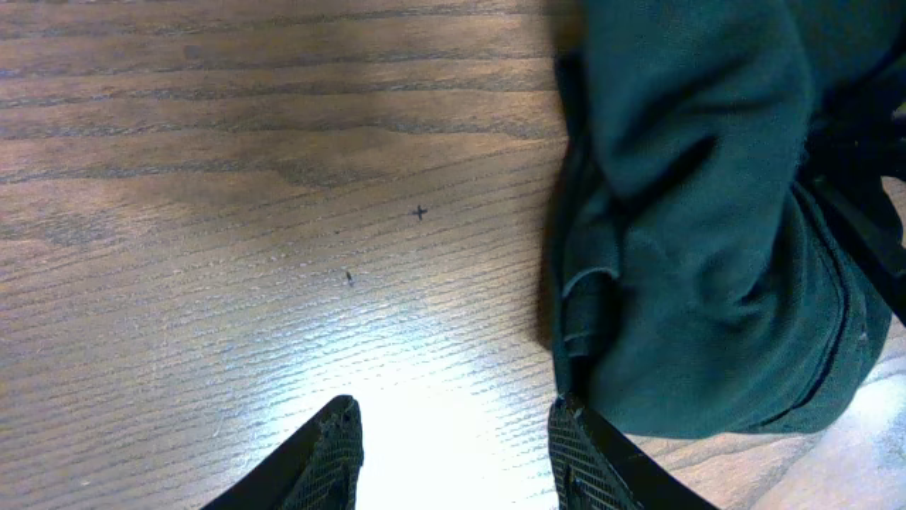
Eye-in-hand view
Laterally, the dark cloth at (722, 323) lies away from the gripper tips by 11 cm to the right.
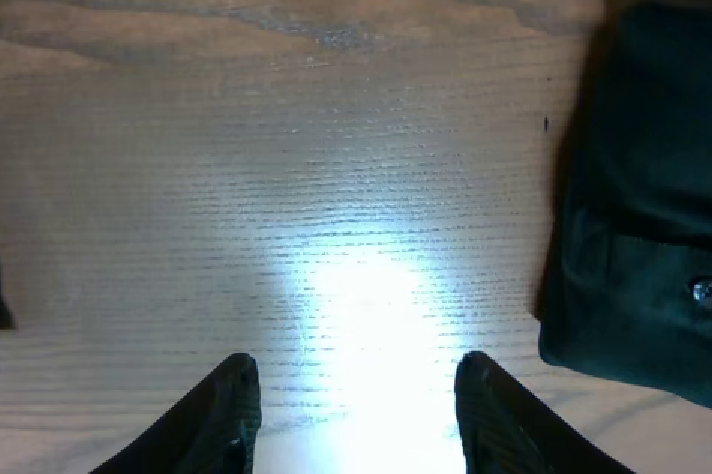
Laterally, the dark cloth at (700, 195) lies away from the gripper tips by 12 cm to the right.
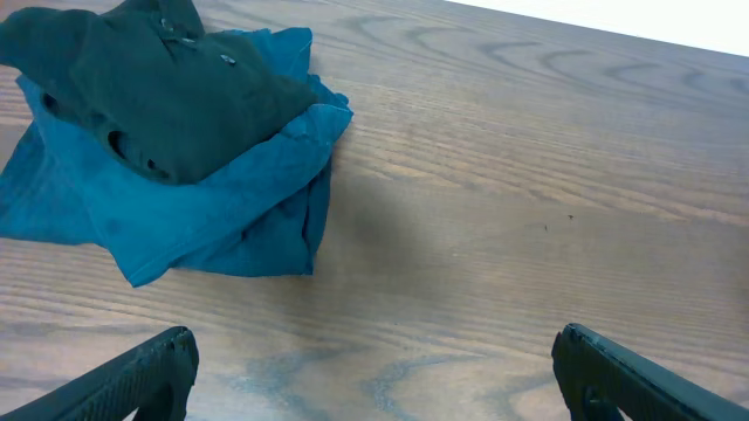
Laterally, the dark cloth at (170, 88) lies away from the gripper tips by 15 cm to the left.
